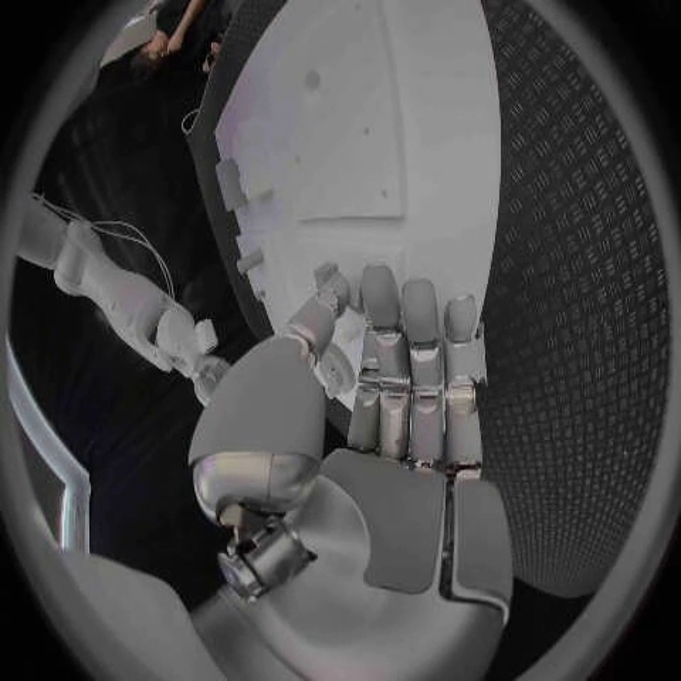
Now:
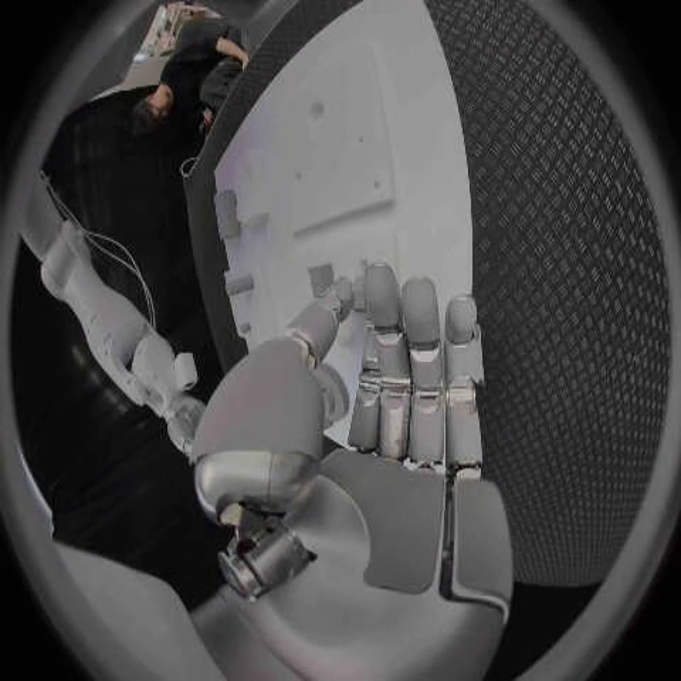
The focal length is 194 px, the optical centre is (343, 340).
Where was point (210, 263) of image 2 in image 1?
[222, 222]
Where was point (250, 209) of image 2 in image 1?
[254, 182]
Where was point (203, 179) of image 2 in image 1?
[205, 138]
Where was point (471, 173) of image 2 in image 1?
[500, 201]
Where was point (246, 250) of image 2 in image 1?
[254, 220]
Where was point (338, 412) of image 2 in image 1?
[346, 385]
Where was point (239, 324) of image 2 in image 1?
[254, 288]
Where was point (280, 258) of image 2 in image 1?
[287, 239]
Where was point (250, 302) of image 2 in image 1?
[262, 273]
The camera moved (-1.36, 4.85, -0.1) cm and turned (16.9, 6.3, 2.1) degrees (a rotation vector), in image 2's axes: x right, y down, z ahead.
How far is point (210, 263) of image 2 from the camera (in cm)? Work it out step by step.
In image 1: (222, 222)
Lens distortion: too large to triangulate
Depth ≈ 39.8 cm
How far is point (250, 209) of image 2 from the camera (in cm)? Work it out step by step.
In image 1: (254, 182)
Lens distortion: too large to triangulate
Depth ≈ 20.3 cm
